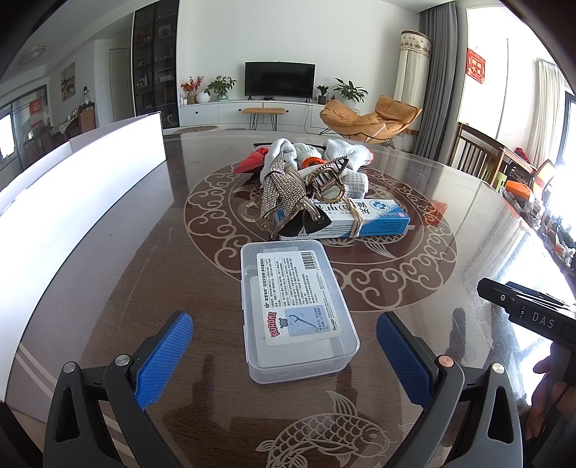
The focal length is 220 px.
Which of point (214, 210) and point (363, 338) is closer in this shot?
point (363, 338)

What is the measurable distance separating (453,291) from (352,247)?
106mm

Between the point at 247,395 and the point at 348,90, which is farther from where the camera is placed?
the point at 348,90

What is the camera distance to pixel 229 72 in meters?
2.079

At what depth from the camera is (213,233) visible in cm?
20.6

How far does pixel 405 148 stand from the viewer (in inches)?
85.91

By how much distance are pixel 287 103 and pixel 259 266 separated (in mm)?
2733

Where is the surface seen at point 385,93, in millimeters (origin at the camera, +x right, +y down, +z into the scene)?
(1292, -1932, 2014)

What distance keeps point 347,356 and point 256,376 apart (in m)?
0.048

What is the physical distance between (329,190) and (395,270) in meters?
0.092

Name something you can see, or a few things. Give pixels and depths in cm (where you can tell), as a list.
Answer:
- blue-and-white carton (384, 223): 19.9 cm
- orange lounge chair (370, 116)
- red fabric (252, 162): 29.5 cm
- television (280, 79): 210.3 cm

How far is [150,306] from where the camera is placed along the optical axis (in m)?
0.135

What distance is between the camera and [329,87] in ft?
6.953

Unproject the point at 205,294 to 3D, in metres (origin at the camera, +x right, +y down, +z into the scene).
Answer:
(-0.055, 0.034, 0.148)

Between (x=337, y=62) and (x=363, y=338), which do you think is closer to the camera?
(x=363, y=338)

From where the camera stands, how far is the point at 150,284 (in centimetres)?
15.1

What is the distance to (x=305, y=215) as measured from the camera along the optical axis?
0.174m

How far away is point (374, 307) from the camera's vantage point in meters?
0.142
